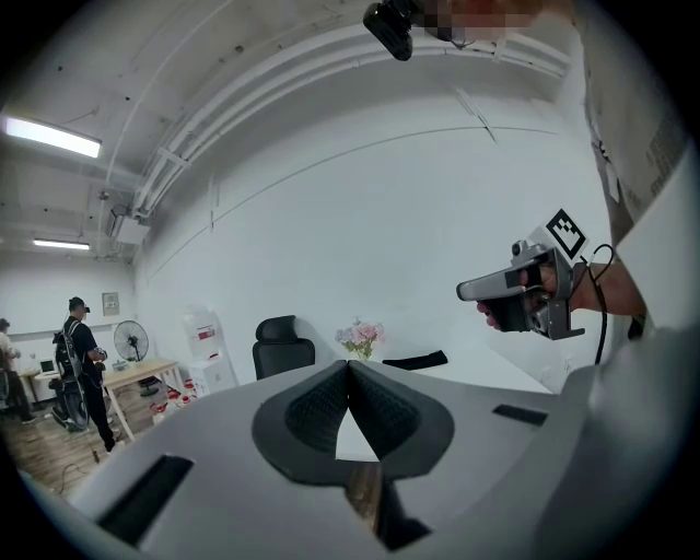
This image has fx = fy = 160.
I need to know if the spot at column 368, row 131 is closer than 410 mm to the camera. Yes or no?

No

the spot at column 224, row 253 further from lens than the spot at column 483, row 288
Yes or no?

Yes

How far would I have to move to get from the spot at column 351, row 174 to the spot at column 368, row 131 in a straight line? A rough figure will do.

About 380 mm

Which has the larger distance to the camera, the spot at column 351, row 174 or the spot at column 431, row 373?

The spot at column 351, row 174

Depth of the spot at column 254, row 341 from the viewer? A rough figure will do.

About 1144 mm

